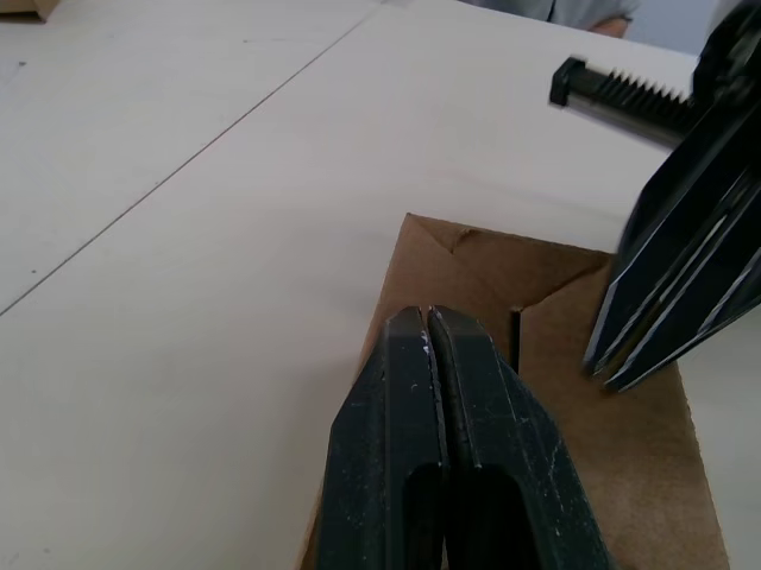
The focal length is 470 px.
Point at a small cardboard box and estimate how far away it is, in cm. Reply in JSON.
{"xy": [633, 444], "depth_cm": 8.7}
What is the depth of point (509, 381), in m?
0.067
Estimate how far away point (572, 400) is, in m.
0.092
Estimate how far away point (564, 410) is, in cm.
9.1
